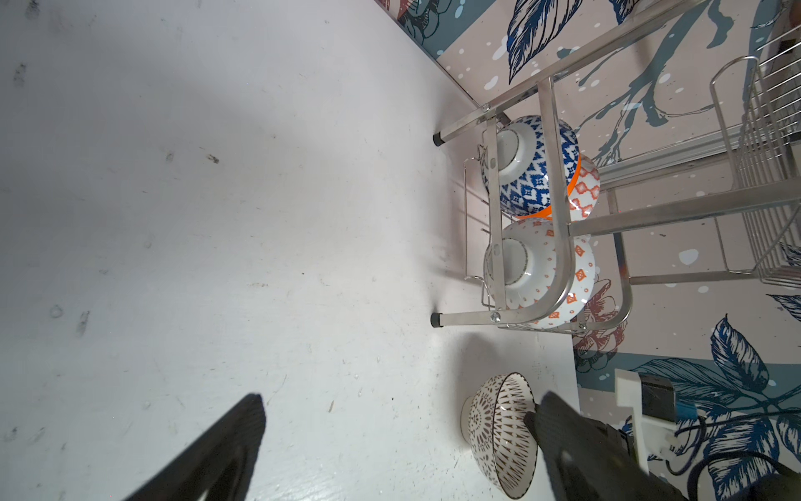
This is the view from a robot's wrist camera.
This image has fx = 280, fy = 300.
To be in line with the diamond bowl seen at (541, 268), the fingertips should slide 14 cm to the right.
In the wrist camera view, aligning the jaws with the blue bowl seen at (533, 173) takes a move of 15 cm to the right and 2 cm up.
